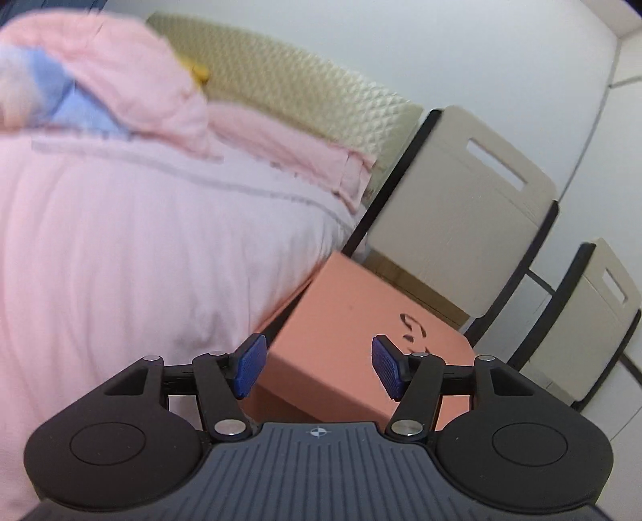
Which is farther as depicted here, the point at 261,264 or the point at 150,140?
the point at 150,140

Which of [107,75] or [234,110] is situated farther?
[234,110]

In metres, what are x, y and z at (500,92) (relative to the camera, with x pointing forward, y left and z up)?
(1.077, -0.881, 0.858)

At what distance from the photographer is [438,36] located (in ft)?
3.47

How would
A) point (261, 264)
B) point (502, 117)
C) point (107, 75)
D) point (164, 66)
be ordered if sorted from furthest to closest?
point (502, 117) → point (164, 66) → point (107, 75) → point (261, 264)

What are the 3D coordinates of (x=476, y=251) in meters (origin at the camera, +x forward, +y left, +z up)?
(0.519, -0.299, 0.033)

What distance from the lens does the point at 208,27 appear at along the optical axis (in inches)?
45.42

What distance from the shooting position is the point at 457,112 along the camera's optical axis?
18.97 inches

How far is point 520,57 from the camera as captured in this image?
98.4cm

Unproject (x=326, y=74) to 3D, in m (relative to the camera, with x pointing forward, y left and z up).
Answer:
(1.141, -0.031, 0.867)

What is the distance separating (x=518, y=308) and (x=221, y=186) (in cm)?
133.9

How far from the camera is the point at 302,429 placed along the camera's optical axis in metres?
0.06

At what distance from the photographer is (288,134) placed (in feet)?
3.08

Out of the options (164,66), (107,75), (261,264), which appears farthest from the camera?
(164,66)

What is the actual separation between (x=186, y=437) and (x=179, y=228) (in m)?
0.24

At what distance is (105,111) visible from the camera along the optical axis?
1.335 ft

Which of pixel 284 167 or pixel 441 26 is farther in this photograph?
pixel 441 26

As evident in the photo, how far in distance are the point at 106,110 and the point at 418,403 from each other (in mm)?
645

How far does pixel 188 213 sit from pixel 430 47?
4.762ft

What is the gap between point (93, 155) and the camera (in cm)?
27.5

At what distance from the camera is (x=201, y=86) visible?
122.5 centimetres

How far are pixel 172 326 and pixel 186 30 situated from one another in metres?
1.82

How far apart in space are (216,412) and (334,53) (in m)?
1.55
